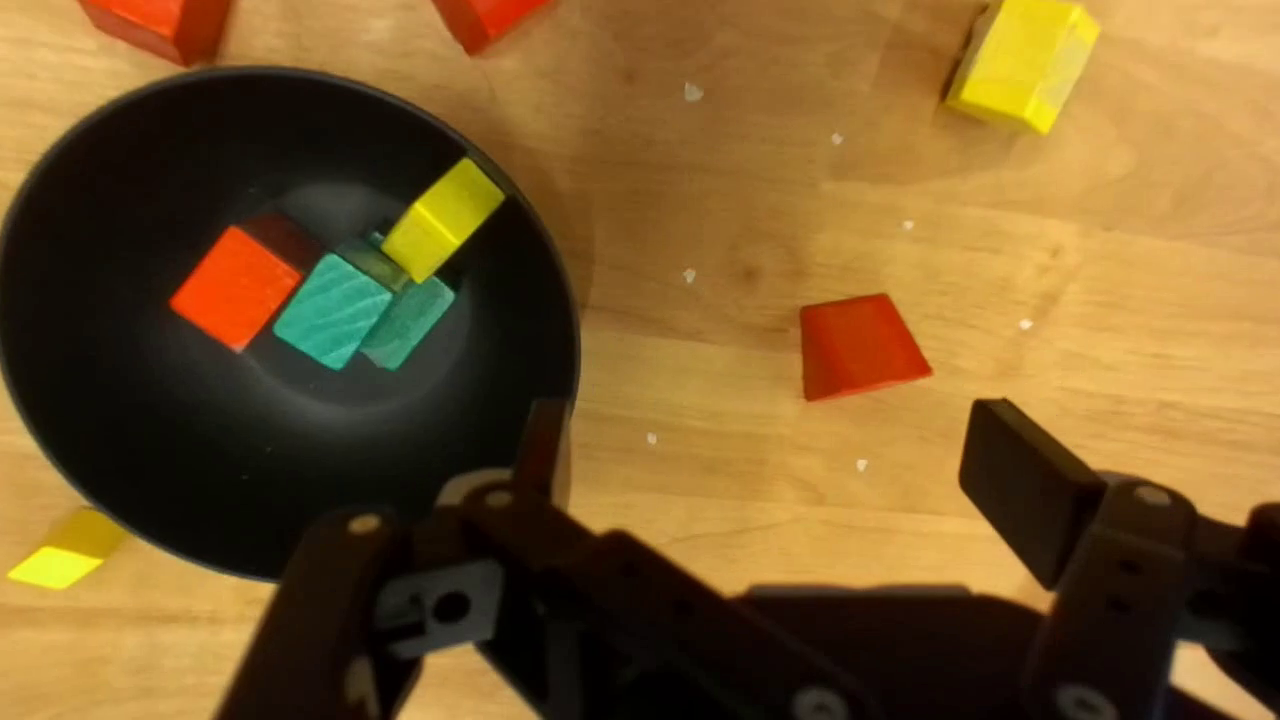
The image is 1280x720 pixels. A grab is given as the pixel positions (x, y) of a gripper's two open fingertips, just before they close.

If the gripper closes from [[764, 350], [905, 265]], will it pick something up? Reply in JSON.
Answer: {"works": false, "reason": "slips"}

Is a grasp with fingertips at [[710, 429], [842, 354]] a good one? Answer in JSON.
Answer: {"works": false, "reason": "finger_hits_object"}

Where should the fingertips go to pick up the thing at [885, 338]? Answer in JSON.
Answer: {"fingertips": [[788, 392], [919, 311]]}

